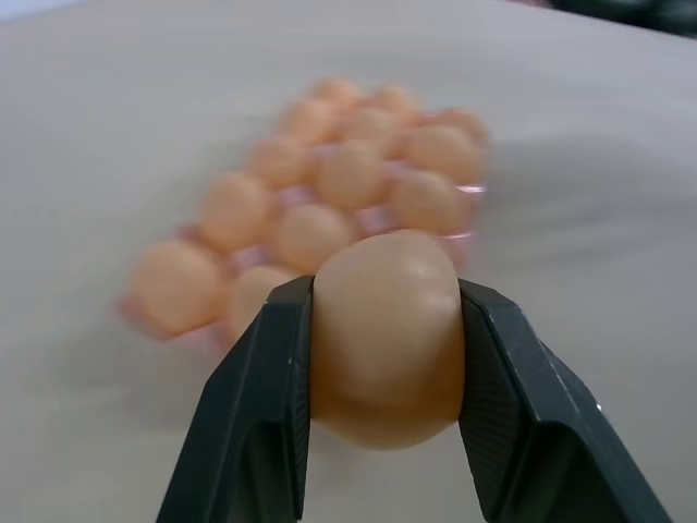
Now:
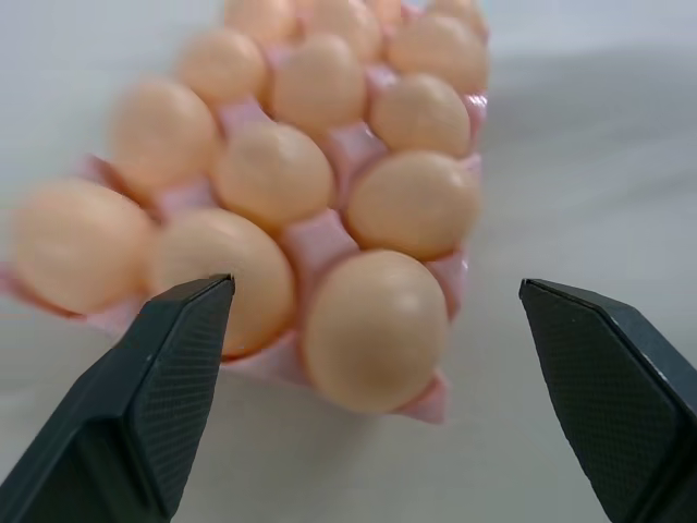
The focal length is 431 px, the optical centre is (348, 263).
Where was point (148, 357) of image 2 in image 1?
on the gripper
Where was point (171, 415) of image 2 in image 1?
on the gripper
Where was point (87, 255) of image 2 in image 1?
[181, 289]
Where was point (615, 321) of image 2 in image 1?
on the gripper
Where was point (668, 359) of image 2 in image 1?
on the gripper
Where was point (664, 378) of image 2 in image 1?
on the gripper
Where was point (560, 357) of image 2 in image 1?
on the gripper
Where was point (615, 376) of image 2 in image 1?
on the gripper
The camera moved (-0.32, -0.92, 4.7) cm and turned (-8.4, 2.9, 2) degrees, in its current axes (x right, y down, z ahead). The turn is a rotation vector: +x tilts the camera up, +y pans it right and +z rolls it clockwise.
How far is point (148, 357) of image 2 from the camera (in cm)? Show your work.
Same point in image 1: it moves with the camera, so can't triangulate
Depth by eye ~ 6.2 cm
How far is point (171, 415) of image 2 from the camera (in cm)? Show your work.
Same point in image 1: it moves with the camera, so can't triangulate
Depth by eye ~ 6.7 cm
